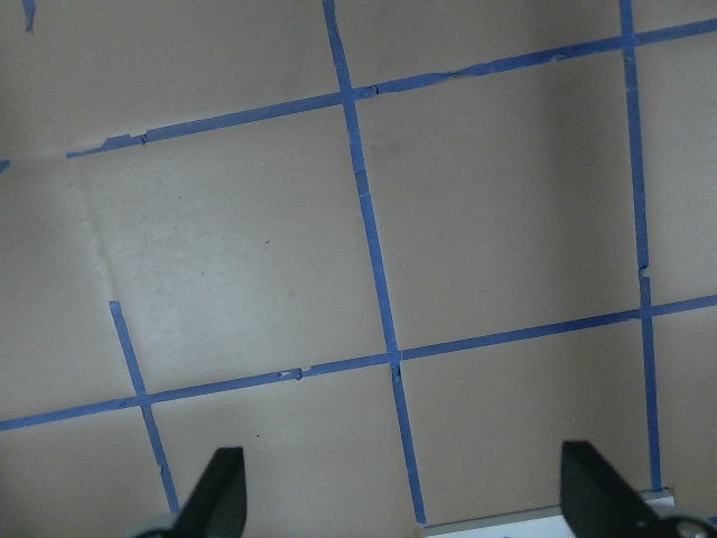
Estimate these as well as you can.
is pixel <469, 250> closer than 0.3 metres to the camera
Reply YES or NO.
Answer:
NO
Please tell me the depth of pixel <142, 37> as seen from the camera.
Answer:
The depth of pixel <142, 37> is 0.432 metres.
How much distance separates the camera from pixel <241, 214>?
Answer:
From the lens, pixel <241, 214> is about 0.466 metres away.
How far away from the viewer does pixel <111, 446> sit?
Answer:
Pixel <111, 446> is at a depth of 0.519 metres.
